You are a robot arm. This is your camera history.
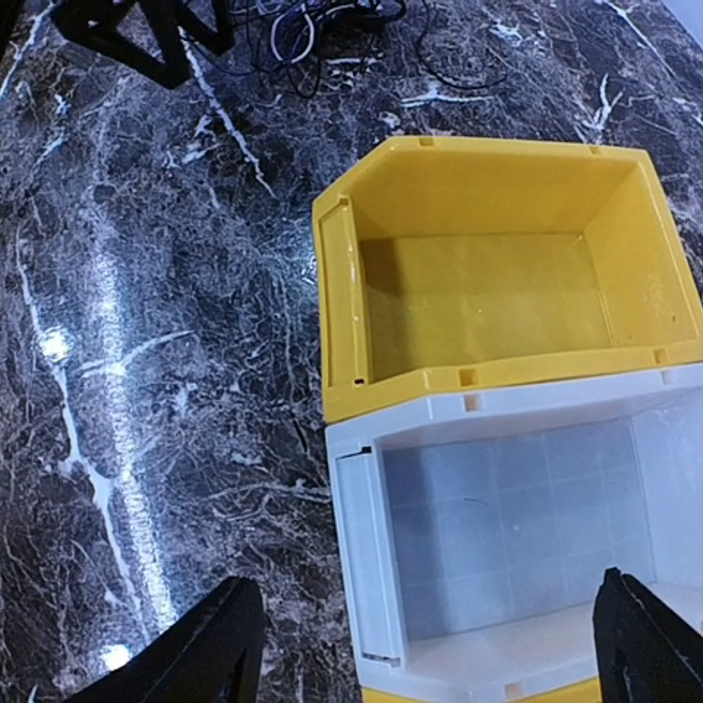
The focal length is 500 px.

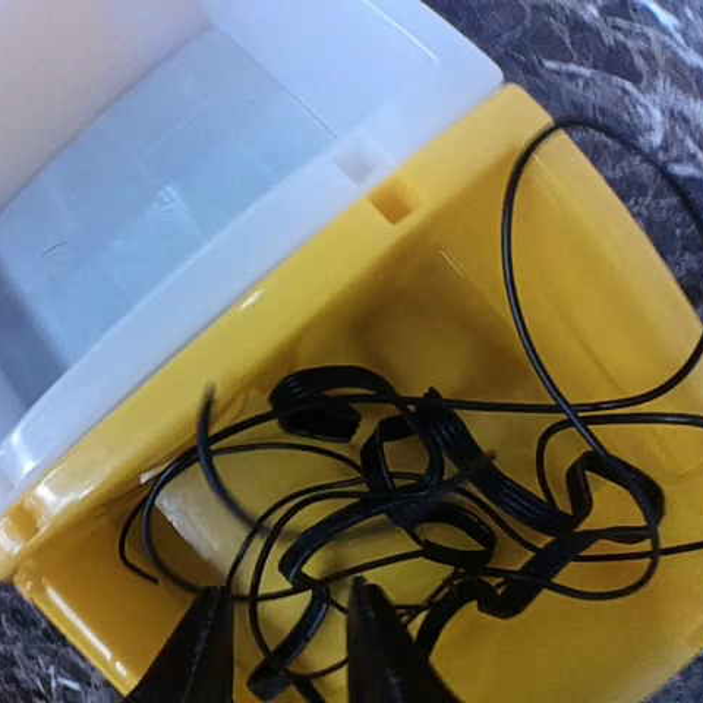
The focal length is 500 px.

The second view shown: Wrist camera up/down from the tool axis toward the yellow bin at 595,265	up
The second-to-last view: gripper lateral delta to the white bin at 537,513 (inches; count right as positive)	2
